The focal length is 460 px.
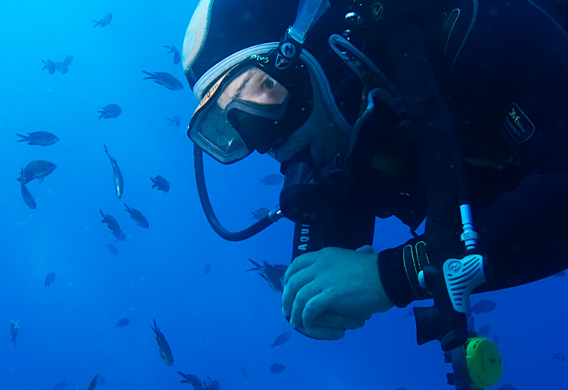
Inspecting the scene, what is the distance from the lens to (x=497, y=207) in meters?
1.63

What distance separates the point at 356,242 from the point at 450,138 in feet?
3.60

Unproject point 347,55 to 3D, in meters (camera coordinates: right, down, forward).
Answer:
(0.30, -0.65, 2.08)

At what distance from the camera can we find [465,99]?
196cm

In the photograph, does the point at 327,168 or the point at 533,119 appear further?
the point at 327,168

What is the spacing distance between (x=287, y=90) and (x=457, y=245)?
1092 millimetres

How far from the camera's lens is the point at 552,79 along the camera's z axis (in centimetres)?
153

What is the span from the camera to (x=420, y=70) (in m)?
1.73

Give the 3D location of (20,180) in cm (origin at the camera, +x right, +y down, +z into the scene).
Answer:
(-452, -27, 834)

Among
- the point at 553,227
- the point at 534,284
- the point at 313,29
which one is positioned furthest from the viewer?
the point at 534,284

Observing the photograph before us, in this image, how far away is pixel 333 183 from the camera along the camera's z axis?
7.55ft

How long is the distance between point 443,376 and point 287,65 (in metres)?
30.8

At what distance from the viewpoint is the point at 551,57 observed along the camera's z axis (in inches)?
60.2

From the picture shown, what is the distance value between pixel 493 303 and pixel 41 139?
984 cm

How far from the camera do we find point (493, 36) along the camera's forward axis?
1595mm

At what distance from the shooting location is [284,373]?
32.9 m

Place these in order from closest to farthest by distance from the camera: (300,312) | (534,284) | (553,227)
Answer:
(553,227)
(300,312)
(534,284)

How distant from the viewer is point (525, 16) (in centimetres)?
157

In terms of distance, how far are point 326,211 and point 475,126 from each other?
82 cm

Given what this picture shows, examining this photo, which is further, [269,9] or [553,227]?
[269,9]

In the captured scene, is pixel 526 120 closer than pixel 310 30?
Yes

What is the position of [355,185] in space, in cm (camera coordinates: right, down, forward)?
(39, -5, 246)

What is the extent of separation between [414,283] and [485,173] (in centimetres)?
105
